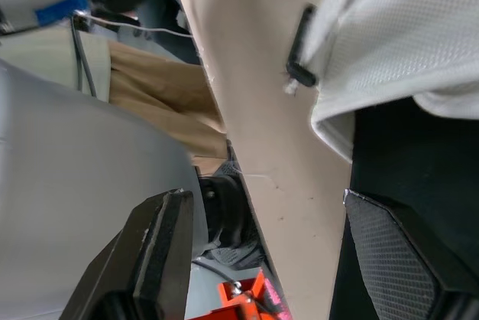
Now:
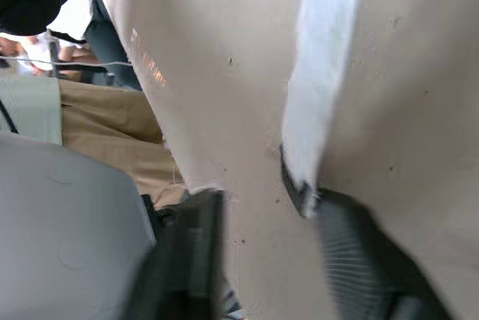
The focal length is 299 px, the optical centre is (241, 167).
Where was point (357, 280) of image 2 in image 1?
on the gripper
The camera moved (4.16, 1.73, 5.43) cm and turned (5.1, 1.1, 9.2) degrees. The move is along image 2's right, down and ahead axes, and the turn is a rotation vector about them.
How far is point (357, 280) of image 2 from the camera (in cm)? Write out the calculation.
Match in image 1: it moves with the camera, so can't triangulate
Depth by eye ≈ 6.6 cm
